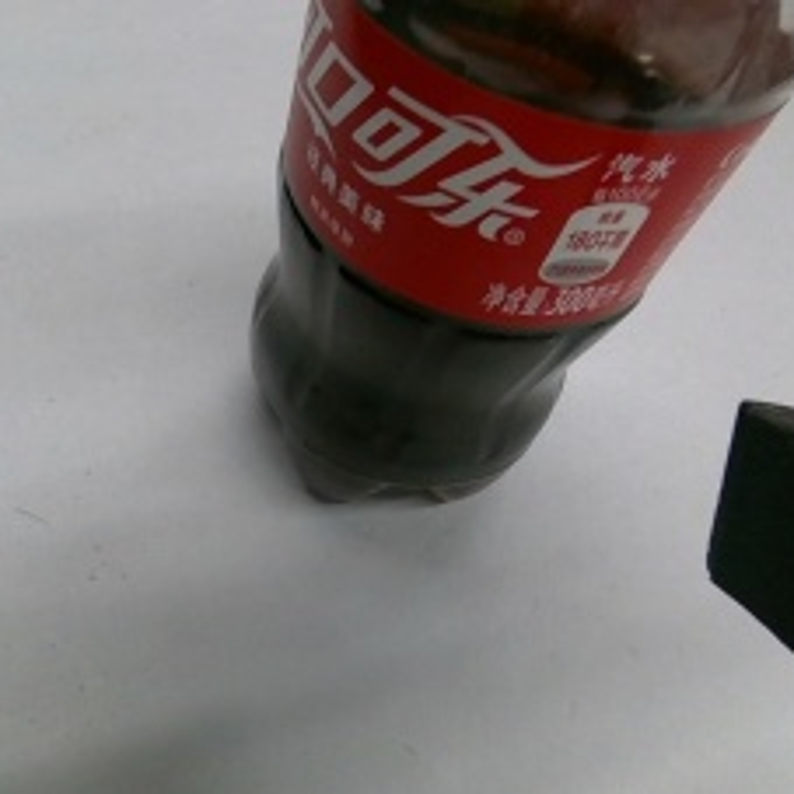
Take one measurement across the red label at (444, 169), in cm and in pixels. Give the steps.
True span ≈ 5.5 cm
Edge pixels: (291, 125), (677, 238)
Apparent span = √((677 - 291)² + (238 - 125)²) = 402 px
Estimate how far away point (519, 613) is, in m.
0.153
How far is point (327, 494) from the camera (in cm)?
15.7
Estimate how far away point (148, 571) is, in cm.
14.6
